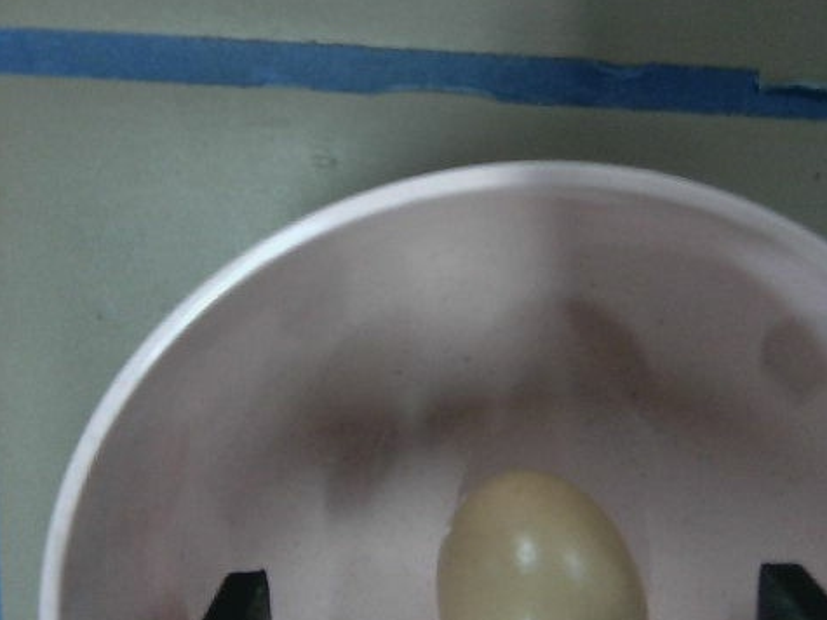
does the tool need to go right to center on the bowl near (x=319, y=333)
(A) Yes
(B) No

B

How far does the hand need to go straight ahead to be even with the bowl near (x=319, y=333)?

0.7 centimeters.

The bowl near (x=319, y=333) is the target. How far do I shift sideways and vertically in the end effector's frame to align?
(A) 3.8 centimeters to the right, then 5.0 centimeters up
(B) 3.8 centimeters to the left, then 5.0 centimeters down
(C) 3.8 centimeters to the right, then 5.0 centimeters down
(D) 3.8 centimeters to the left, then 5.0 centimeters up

D

